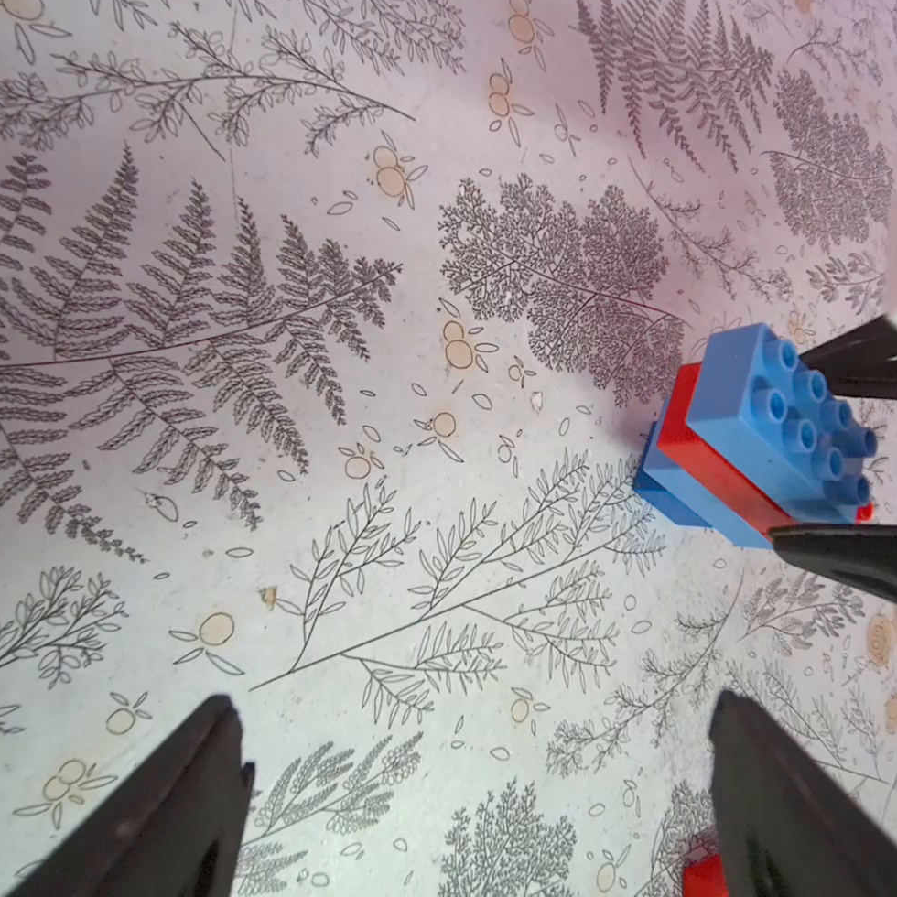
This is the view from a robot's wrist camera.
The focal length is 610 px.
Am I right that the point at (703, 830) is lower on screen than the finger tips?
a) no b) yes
b
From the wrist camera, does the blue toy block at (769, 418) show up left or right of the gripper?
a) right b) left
a
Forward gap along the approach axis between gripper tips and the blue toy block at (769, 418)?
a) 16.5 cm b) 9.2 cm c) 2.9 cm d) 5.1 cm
b
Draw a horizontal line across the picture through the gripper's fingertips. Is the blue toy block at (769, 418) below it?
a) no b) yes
a
